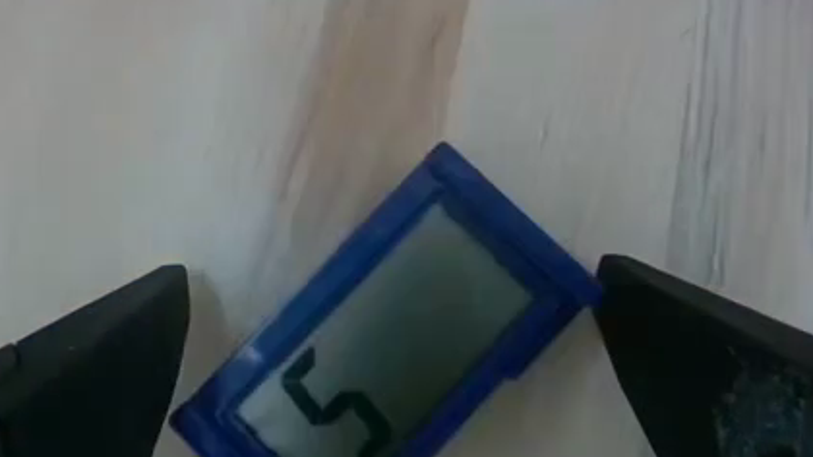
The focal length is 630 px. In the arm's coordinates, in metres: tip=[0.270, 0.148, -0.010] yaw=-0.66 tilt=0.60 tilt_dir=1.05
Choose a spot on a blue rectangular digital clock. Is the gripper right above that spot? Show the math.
Blue rectangular digital clock: at (448, 291)
Where the gripper would land: (400, 283)
Gap right in the image ≈ 0.008 m
Gap up in the image ≈ -0.002 m
Image right, in the arm's axes = (cos(yaw), sin(yaw)) = (cos(-0.66), sin(-0.66)) = (0.790, -0.613)
Image up, in the arm's axes = (-sin(yaw), cos(yaw)) = (0.613, 0.790)
Move = gap right × image right + gap up × image up = 0.008 × (0.790, -0.613) + (-0.002) × (0.613, 0.790) = (0.005, -0.006) m
New position = tip + move = (0.270, 0.148) + (0.005, -0.006) = (0.275, 0.142) m
Length of the move = √(0.005² + (-0.006)²) = 0.008 m
Lined up (within 0.02 m)? 0.008 < 0.02, so yes
